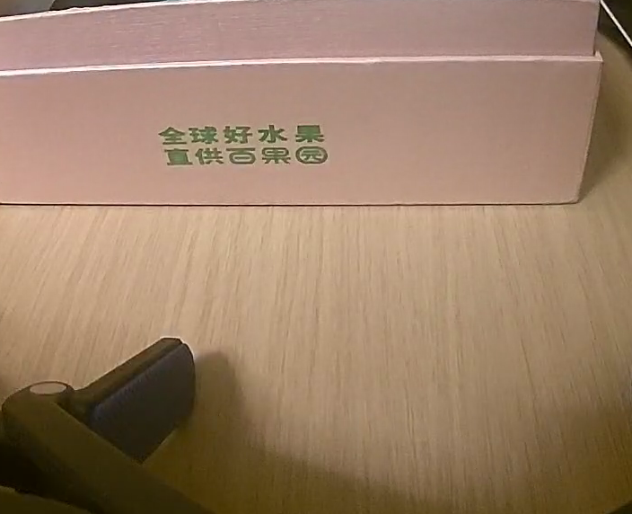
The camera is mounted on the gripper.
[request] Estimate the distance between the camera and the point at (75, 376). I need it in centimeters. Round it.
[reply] 17 centimetres.
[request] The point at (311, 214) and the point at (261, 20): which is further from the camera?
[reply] The point at (311, 214).
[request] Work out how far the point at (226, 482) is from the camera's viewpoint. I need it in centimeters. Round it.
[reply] 14 centimetres.
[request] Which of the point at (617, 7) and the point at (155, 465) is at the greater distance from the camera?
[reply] The point at (617, 7).
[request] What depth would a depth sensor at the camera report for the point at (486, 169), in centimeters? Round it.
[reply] 19 centimetres.
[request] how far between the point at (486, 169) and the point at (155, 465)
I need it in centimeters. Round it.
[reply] 12 centimetres.
